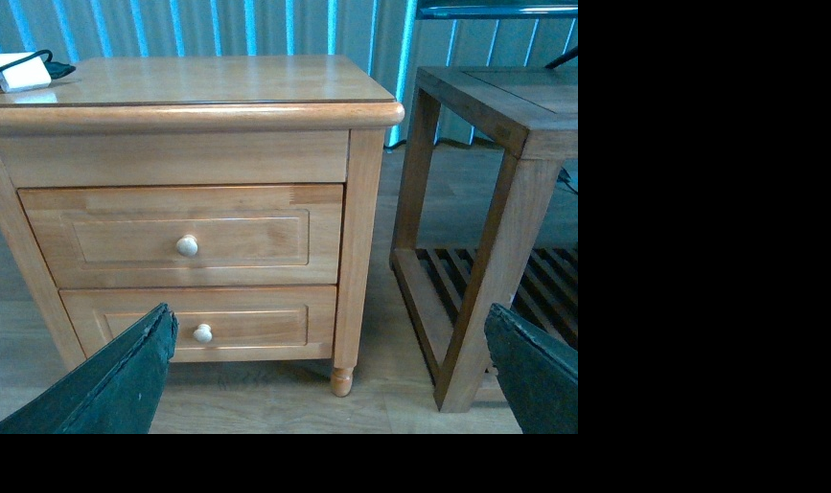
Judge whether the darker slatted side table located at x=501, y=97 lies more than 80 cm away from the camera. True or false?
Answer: false
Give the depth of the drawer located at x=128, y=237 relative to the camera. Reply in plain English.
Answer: Depth: 46.1 cm.
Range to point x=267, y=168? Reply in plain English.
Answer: Looks like 42.0 cm.
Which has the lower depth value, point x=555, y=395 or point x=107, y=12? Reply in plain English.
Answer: Point x=555, y=395 is nearer.
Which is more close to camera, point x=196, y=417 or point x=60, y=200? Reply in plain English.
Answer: Point x=60, y=200, by the look of it.
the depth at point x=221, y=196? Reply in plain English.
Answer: It's about 43.6 cm away.
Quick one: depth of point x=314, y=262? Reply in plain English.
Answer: Depth: 48.7 cm.
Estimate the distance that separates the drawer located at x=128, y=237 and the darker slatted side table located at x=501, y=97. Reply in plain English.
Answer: It's about 50.6 cm.
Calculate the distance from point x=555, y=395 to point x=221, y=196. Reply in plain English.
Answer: ~38.8 cm
